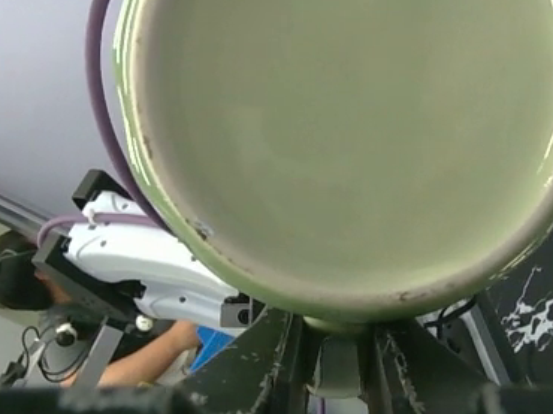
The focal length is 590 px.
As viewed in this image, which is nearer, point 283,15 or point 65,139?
point 283,15

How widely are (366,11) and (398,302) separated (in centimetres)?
4.3

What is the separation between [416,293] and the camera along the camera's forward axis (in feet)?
0.285

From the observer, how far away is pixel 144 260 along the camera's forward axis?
1.459 feet

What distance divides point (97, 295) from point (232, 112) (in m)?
0.457

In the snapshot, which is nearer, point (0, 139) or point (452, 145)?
point (452, 145)

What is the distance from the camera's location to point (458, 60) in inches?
3.20

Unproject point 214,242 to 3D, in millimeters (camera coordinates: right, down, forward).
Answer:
(-9, 5, 89)

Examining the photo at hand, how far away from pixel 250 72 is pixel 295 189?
0.060 ft

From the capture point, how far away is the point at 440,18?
81 millimetres

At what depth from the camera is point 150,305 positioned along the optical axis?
21.02 inches

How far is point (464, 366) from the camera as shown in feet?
0.279

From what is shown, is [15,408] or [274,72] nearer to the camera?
[15,408]

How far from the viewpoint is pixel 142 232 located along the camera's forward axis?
455 millimetres

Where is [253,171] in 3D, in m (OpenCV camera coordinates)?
(-0.003, -0.005, 0.088)

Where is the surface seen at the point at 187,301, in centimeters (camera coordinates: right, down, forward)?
(-7.6, 8.2, 52.2)

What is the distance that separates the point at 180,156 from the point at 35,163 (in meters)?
0.770

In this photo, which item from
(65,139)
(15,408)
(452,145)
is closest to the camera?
(15,408)

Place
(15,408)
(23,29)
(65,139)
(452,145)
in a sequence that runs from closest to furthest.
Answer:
1. (15,408)
2. (452,145)
3. (23,29)
4. (65,139)

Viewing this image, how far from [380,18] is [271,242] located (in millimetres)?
36

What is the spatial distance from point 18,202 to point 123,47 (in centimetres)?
80.5

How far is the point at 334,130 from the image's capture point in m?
0.085

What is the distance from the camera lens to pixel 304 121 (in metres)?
0.086
